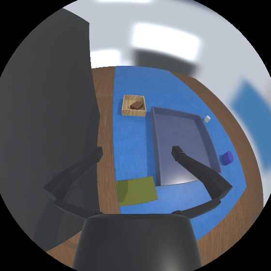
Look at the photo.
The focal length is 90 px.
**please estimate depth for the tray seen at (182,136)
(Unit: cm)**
approximately 30.0 cm

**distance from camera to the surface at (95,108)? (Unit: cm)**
approximately 103.7 cm

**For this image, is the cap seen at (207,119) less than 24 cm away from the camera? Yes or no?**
no

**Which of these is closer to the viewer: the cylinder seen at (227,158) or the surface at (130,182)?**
the surface at (130,182)

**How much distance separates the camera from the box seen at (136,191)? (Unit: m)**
approximately 0.147 m

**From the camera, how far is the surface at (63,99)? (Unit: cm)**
approximately 34.4 cm

